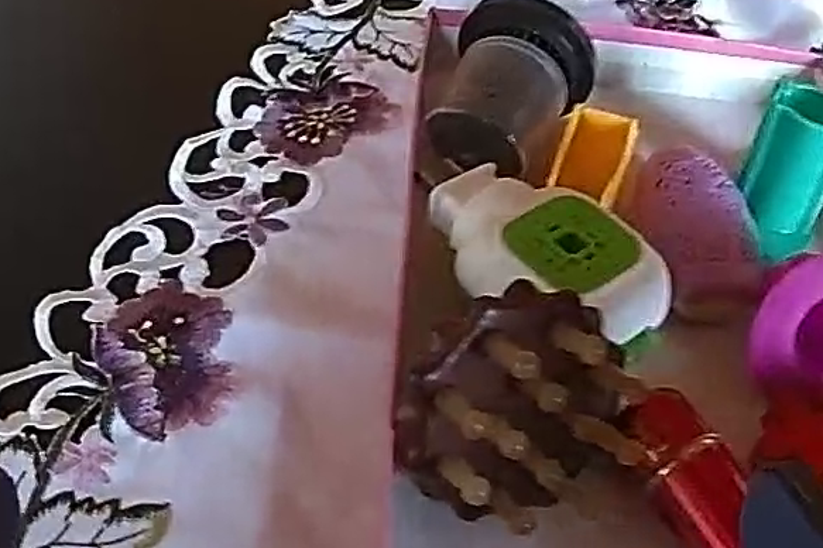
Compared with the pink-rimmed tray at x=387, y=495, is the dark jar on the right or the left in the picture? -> Right.
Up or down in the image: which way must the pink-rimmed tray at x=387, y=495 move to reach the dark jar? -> Up.
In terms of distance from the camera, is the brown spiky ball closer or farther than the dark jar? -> Closer.
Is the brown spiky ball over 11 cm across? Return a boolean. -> False
